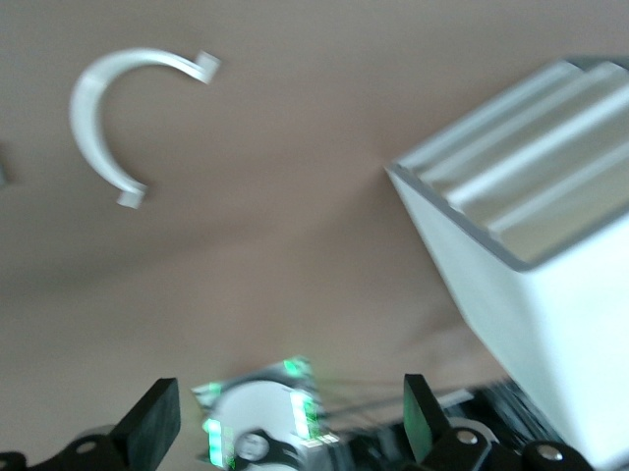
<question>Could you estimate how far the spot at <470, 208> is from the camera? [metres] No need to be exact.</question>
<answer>0.39 m</answer>
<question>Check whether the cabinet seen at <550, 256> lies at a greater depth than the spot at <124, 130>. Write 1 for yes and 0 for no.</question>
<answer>0</answer>
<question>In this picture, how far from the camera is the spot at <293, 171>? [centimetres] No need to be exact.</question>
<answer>50 cm</answer>
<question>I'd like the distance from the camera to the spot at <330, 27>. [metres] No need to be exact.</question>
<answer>0.43 m</answer>
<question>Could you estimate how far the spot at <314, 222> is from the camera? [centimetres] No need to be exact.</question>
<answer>54 cm</answer>
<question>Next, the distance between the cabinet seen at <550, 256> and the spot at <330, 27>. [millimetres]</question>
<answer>332 mm</answer>
